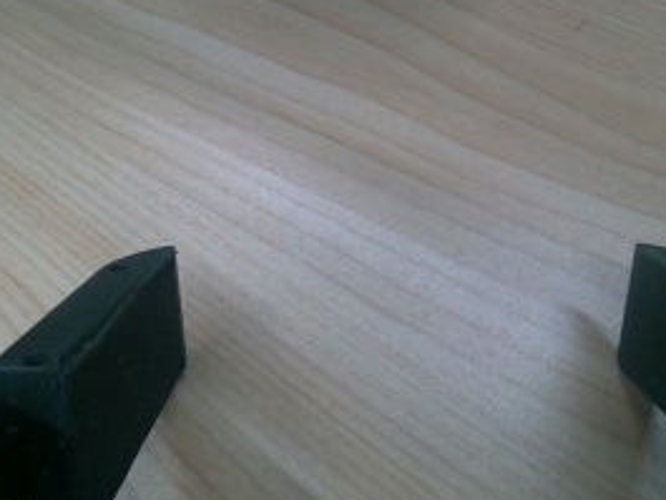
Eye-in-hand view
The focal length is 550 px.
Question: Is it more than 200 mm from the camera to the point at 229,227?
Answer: no

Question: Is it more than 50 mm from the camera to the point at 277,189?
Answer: yes

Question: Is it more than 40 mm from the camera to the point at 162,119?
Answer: yes

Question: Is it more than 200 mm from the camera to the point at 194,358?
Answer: no

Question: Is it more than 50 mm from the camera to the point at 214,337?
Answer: yes

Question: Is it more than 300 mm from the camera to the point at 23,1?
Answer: no

